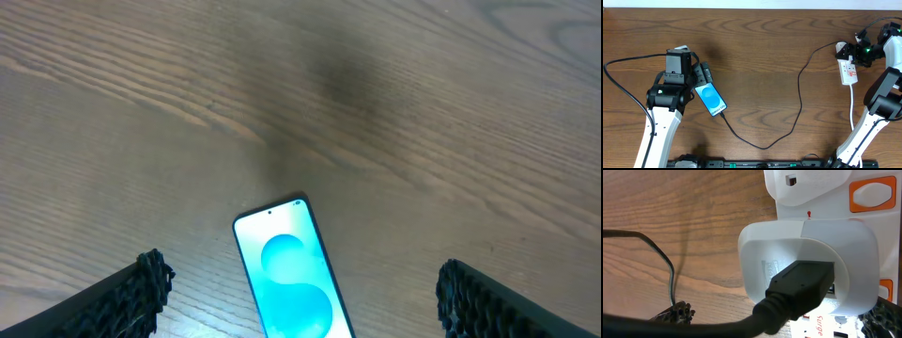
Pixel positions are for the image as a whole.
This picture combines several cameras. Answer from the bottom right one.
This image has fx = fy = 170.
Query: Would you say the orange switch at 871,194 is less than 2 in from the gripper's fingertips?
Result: No
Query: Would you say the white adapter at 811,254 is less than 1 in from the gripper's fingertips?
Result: No
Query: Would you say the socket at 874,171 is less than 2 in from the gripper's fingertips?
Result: No
